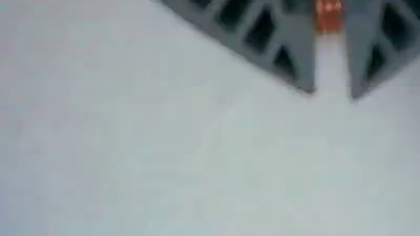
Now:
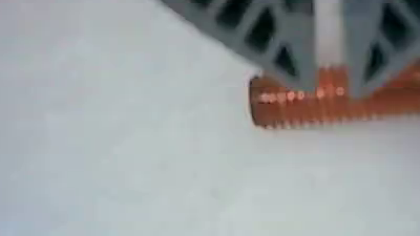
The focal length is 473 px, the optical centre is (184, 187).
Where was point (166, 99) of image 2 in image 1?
[173, 157]
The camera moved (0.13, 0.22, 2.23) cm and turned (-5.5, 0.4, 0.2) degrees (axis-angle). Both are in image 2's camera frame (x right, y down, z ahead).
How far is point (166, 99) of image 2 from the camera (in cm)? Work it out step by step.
In image 1: (173, 157)
Lens distortion: small
Without the rotation = (173, 157) rotated by (5.5, -0.4, -0.2) degrees = (169, 111)
Parallax in y = 111 - 99 = 12 px
Pixels from centre = 111 - 187 = -76 px
Depth = (focal length · move down - pixels from centre · move ahead) / parallax = (473 · 0.22 - (-76) · 2.23) / 12 = (104.06 - (-169.48)) / 12 = 273.54 / 12 = 22.8 cm
